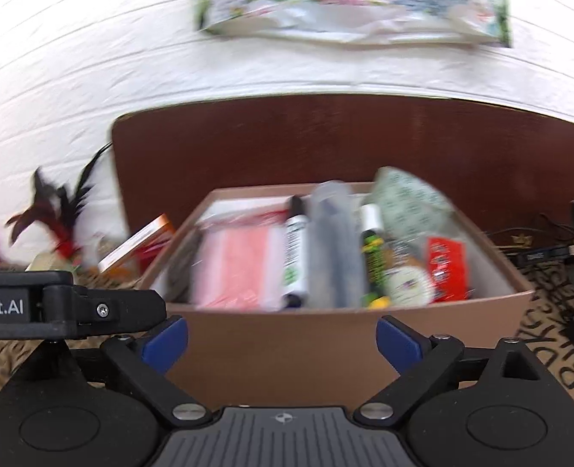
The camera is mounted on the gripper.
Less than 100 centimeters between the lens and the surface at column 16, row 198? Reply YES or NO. YES
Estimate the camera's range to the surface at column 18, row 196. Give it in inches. 19 inches
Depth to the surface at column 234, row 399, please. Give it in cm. 23 centimeters
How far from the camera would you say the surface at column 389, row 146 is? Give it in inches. 16 inches
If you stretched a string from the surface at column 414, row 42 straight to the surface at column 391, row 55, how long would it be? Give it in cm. 4 centimeters
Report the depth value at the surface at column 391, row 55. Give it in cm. 38 centimeters
